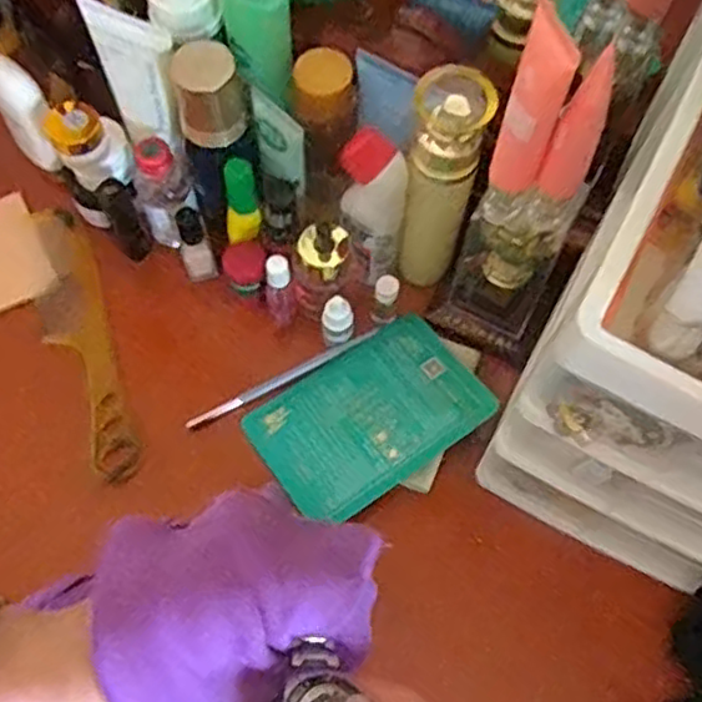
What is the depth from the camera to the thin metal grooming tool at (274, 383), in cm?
54.3
